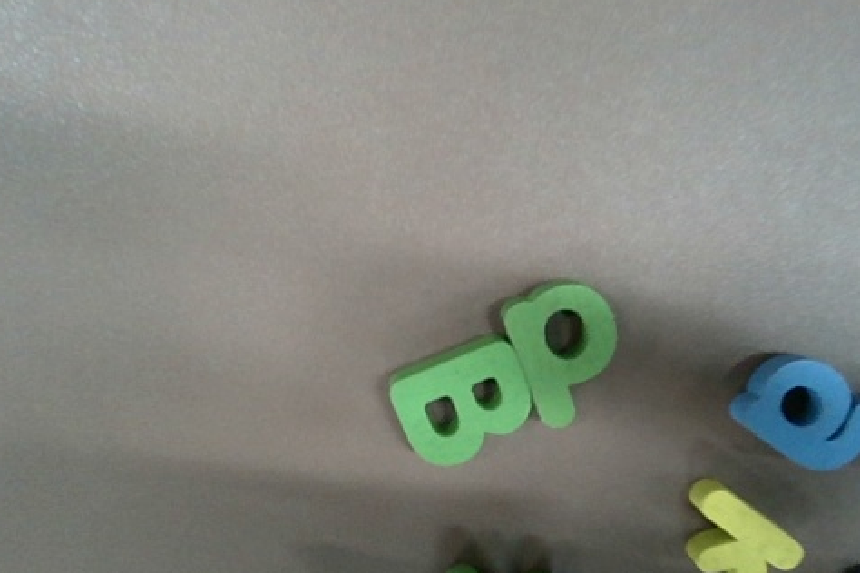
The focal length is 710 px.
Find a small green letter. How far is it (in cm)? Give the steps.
Location: (552, 370)
Edges: (522, 367), (615, 332)
Apparent size = √((615 - 522)² + (367 - 332)²) = 99 px
Actual size ≈ 2.3 cm
Distance = focal length · actual size / apparent size = 710 · 2.3 / 99 = 16.5 cm
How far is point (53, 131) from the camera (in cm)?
15.2
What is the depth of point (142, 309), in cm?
16.3
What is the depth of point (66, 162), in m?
0.154
